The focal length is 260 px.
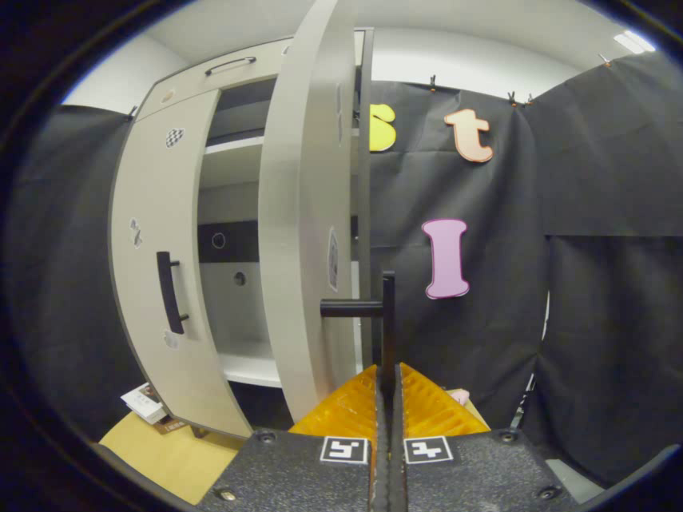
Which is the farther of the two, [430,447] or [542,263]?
[542,263]

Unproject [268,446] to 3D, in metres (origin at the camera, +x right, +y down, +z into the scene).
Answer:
(-0.028, 0.070, 0.059)

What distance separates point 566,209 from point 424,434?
703 millimetres

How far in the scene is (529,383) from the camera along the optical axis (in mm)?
552

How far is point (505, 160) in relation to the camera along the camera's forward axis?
0.56m

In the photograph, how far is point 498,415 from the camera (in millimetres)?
558

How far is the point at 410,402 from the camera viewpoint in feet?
0.29

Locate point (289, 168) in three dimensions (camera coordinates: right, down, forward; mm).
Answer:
(-23, -41, 101)

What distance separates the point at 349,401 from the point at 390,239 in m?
0.52

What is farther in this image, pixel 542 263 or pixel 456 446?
pixel 542 263

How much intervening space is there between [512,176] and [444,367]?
2.165 ft

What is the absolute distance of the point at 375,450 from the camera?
0.06m

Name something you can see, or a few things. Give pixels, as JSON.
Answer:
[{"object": "small box", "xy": [144, 404]}]

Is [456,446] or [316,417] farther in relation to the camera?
[316,417]

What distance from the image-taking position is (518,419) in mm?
543

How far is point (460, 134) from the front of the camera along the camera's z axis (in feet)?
1.82

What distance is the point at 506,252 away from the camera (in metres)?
0.59

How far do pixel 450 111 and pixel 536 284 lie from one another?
61.6cm
